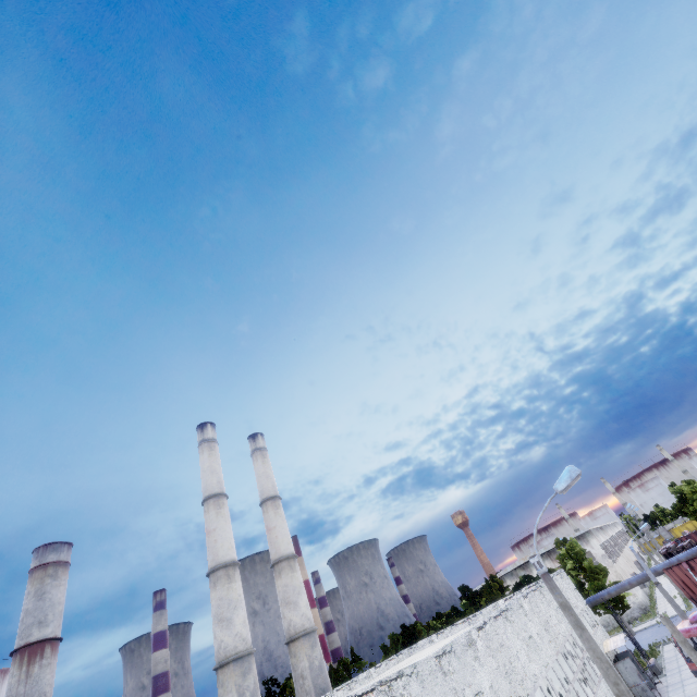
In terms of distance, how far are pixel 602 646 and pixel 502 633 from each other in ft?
53.7

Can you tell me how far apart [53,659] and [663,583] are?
309 ft

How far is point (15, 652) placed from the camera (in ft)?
165

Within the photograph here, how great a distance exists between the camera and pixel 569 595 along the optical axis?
27.3 meters

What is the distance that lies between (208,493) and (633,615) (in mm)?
52684

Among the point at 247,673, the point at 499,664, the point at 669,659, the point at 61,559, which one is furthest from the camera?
the point at 61,559

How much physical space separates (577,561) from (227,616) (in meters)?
32.8

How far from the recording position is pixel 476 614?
33594 mm

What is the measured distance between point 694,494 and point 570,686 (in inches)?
2803

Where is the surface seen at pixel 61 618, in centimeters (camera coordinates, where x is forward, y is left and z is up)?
(5525, 4549, -4273)

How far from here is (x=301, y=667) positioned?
28.6m

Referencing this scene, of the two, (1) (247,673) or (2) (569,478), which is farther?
(1) (247,673)

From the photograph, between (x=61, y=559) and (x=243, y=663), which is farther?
(x=61, y=559)

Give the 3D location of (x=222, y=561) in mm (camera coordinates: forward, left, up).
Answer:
(29250, 10557, -17870)

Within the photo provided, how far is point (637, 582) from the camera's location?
28.4 meters

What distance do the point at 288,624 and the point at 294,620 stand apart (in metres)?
0.68

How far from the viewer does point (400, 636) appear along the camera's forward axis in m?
45.8

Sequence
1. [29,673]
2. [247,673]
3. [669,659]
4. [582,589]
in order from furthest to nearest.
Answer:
[29,673] → [582,589] → [669,659] → [247,673]

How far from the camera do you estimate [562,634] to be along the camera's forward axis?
21375 mm

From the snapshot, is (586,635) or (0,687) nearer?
(586,635)

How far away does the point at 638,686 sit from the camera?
76.5 feet

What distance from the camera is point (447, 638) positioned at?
32938mm

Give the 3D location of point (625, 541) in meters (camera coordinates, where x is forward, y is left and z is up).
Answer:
(79.88, -63.53, -44.31)
